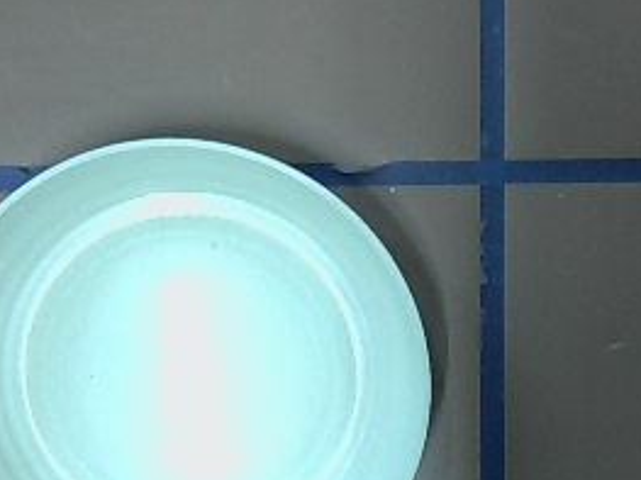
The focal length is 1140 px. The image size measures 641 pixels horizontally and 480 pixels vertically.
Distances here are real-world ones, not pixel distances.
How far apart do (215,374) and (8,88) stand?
141mm

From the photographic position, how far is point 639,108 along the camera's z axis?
448 millimetres

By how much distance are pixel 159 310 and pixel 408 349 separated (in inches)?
4.03

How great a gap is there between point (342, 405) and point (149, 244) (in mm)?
101

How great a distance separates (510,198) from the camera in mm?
458

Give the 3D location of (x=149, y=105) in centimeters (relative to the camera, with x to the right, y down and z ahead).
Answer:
(-6.8, -5.4, 46.6)

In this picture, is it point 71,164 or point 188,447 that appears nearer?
point 71,164

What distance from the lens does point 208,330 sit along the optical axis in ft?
1.548

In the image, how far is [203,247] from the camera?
1.531 ft

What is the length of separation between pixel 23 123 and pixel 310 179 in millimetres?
117

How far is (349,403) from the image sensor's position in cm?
46.8

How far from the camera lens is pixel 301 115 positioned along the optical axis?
18.15 inches

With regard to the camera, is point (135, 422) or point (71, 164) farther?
point (135, 422)

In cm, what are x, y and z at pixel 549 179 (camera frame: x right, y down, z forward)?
(9.3, -2.5, 45.5)

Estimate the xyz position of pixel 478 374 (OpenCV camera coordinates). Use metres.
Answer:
(0.066, 0.056, 0.469)

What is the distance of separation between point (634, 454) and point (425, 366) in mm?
99

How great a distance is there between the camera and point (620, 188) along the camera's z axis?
453mm

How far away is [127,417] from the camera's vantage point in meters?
0.479

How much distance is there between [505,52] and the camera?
0.450 metres

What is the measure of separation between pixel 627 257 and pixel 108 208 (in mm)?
210
